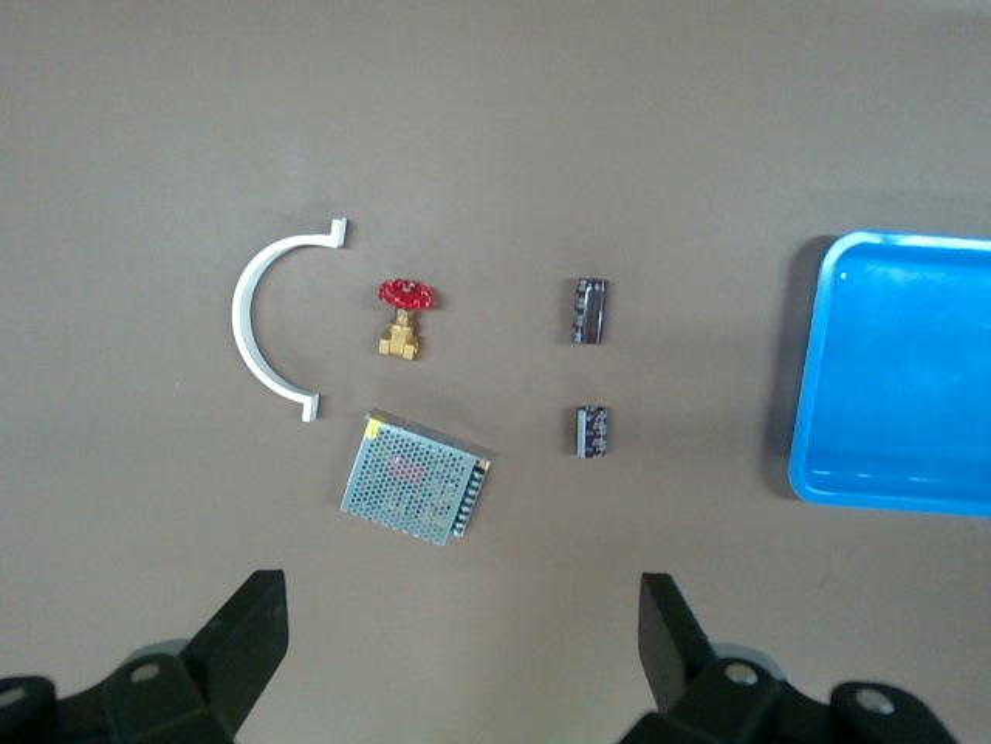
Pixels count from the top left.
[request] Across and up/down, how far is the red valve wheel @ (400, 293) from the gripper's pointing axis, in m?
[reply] Left by 0.084m / up by 0.106m
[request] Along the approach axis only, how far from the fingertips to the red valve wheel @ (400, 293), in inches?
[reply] ~16.0in
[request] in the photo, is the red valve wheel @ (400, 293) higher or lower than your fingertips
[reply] Higher
